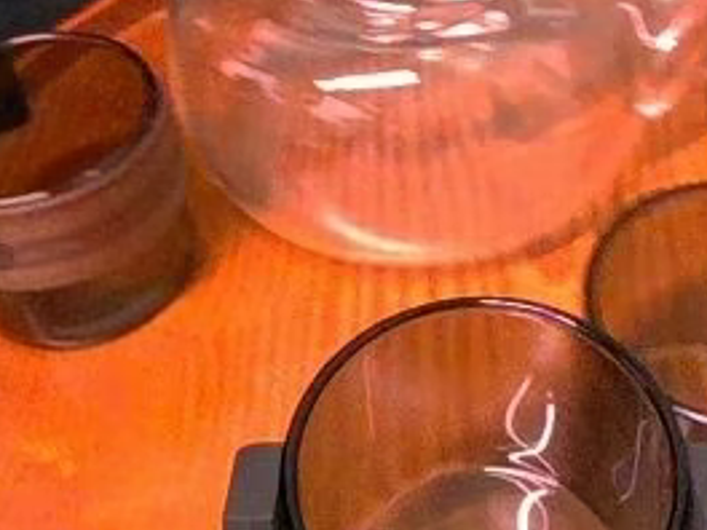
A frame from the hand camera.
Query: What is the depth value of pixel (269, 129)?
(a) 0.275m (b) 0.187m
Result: (a)
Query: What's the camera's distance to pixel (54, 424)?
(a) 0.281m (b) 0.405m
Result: (a)
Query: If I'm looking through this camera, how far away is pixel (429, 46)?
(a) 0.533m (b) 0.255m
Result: (b)
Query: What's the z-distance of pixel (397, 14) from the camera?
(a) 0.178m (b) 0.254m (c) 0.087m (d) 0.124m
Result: (b)
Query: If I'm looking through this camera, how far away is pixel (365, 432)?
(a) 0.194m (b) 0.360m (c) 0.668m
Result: (a)
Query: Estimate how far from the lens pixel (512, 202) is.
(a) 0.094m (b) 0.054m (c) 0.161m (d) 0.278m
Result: (d)
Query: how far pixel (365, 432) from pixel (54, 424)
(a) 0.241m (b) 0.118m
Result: (b)
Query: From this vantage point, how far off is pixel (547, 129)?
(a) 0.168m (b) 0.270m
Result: (b)
